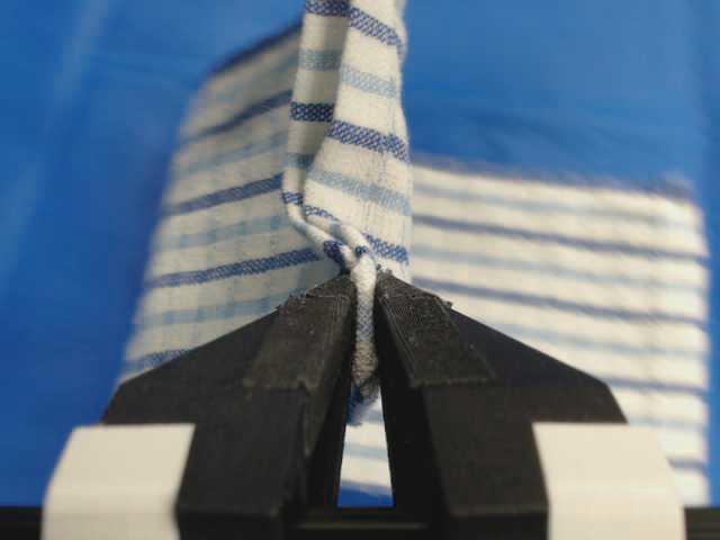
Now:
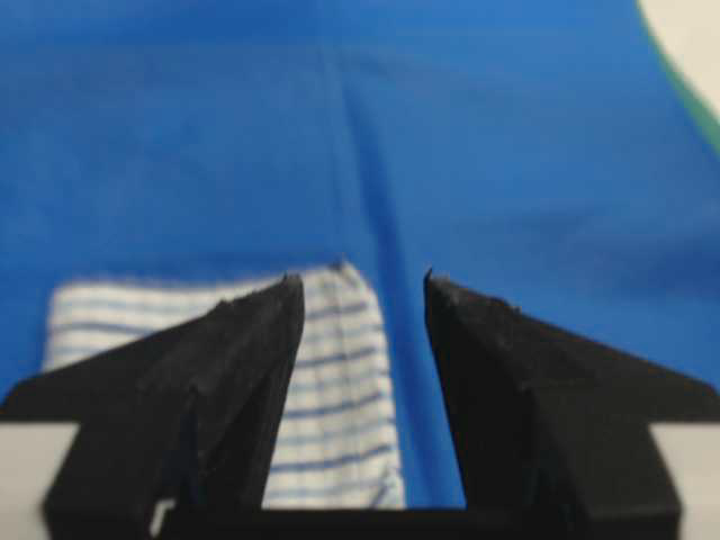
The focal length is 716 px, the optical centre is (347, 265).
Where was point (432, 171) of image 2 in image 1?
out of view
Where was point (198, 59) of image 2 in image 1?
out of view
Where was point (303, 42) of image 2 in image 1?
out of view
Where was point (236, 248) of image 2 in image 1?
[515, 126]
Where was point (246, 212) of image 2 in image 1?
[533, 78]
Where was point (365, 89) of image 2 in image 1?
out of view
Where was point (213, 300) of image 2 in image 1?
[481, 196]
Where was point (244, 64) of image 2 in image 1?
out of view
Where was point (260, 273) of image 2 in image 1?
[544, 169]
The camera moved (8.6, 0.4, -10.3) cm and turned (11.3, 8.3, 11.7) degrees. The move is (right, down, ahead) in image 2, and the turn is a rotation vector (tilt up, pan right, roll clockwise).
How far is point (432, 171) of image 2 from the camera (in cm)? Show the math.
Match in image 1: out of view, so can't triangulate
Depth by eye ≈ 46.5 cm
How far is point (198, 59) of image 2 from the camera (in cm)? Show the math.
Match in image 1: out of view, so can't triangulate
Depth by eye ≈ 51.5 cm
